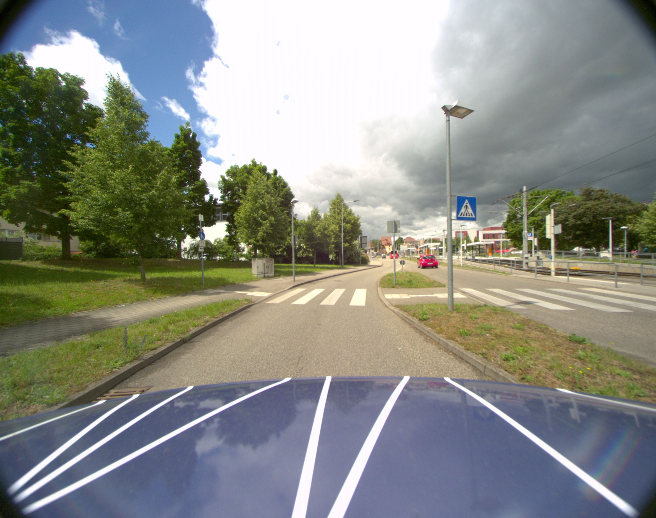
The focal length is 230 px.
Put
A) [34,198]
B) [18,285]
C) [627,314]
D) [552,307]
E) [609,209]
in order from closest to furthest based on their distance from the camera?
[627,314], [552,307], [18,285], [34,198], [609,209]

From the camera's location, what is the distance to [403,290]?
10470 millimetres

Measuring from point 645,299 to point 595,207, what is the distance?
3291cm

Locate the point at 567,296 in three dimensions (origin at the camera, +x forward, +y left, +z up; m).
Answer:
(8.15, -8.41, -1.24)

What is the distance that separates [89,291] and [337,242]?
998 inches

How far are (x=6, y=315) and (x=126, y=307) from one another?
2.29 meters

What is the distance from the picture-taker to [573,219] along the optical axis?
30.3 meters

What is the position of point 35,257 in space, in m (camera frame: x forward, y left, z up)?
(20.99, 26.76, 0.38)

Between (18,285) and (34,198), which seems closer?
(18,285)

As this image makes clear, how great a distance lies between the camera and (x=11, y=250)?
781 inches

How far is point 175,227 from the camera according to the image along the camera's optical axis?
10501mm

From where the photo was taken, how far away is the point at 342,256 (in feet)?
115

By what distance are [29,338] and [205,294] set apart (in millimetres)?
5552

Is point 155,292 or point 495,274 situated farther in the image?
point 495,274

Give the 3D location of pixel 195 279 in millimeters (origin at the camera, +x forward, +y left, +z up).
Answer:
(12345, 7176, -956)

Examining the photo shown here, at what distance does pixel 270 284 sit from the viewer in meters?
13.6

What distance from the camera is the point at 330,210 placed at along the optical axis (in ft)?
112

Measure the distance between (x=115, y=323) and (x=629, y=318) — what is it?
12.6 metres

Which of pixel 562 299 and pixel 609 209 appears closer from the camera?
pixel 562 299

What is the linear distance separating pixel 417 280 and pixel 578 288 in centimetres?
641

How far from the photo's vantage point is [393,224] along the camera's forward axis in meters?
10.9

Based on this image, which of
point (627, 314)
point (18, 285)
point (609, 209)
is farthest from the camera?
point (609, 209)

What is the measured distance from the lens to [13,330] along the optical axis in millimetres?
5208
